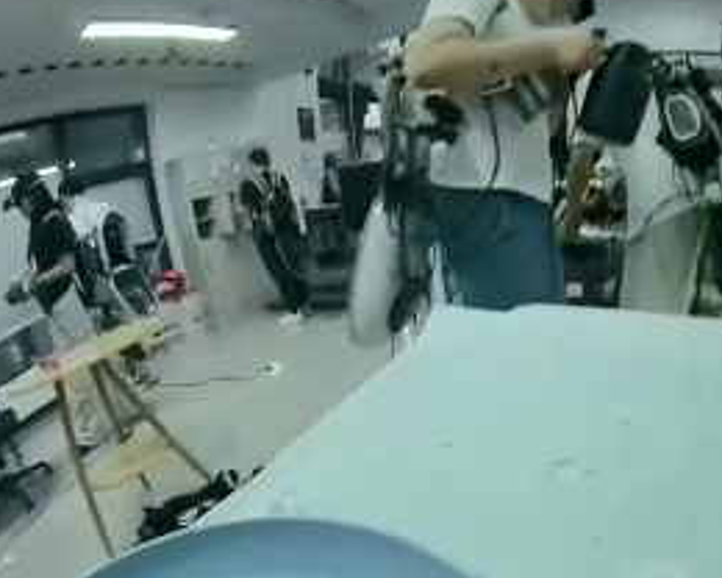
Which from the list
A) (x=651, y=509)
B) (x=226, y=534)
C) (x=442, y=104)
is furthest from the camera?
(x=442, y=104)

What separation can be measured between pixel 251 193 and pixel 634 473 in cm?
439.3

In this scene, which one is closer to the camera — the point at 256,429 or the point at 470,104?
the point at 470,104

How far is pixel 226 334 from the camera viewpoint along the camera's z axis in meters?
4.461

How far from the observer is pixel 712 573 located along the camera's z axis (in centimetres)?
10.1

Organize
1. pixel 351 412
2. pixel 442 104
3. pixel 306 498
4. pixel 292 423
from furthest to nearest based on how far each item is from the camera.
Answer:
pixel 292 423
pixel 442 104
pixel 351 412
pixel 306 498

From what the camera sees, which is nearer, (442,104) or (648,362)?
(648,362)

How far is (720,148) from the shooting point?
914 mm

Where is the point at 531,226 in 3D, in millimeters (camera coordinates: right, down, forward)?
(370, -159, 945)

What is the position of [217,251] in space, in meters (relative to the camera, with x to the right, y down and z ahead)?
(-1.509, -0.422, 4.998)

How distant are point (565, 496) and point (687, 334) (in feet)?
0.901

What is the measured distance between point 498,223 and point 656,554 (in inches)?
35.07

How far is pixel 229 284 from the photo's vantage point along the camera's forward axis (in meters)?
5.065

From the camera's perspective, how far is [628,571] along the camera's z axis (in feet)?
0.404

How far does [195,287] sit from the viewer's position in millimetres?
4907

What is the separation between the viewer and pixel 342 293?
480.5 cm

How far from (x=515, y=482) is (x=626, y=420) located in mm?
95

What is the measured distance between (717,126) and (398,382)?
3.987ft

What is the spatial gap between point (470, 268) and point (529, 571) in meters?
0.910

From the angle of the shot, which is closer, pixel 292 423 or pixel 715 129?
pixel 715 129

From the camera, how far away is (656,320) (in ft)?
1.273

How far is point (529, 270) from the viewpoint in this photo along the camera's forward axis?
952 millimetres

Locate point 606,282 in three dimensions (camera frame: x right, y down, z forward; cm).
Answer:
(95.8, -7.8, 154.7)
